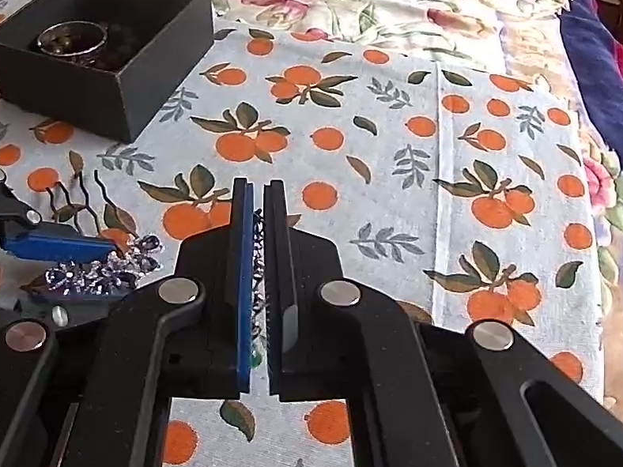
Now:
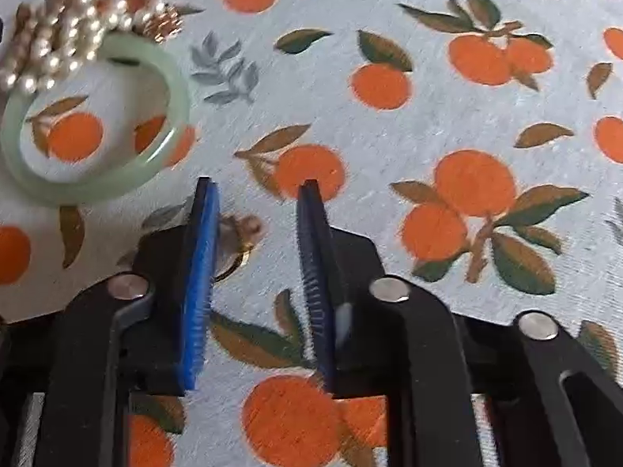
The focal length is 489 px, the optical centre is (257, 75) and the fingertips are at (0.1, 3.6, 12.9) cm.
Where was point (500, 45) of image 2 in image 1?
[204, 209]
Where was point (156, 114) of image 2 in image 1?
out of view
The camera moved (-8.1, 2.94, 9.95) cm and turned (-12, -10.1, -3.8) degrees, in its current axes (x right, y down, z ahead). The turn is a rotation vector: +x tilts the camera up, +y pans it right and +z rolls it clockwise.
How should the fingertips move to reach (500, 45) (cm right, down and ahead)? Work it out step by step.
Same point in image 1: (204, 209)
Lens distortion: too large to triangulate
Estimated depth ≈ 17.7 cm
Right of the camera ≈ 9.6 cm
Down from the camera ≈ -1.2 cm
Offset = (right, down, depth) - fingertips = (9.6, -1.2, 17.7) - (0.1, 3.6, 12.9) = (9.5, -4.8, 4.8) cm
If I closed now, would that point be between the fingertips? no
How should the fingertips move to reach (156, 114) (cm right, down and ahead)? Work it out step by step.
Same point in image 1: out of view, so can't triangulate
Estimated depth ≈ 16.7 cm
Right of the camera = (x - centre x) × depth / focal length = (156 - 257) × 16.7 / 489 = -3.4 cm
Down from the camera = (y - centre y) × depth / focal length = (114 - 75) × 16.7 / 489 = 1.3 cm
Offset = (right, down, depth) - fingertips = (-3.4, 1.3, 16.7) - (0.1, 3.6, 12.9) = (-3.5, -2.3, 3.8) cm
If I closed now, would that point be between the fingertips? no
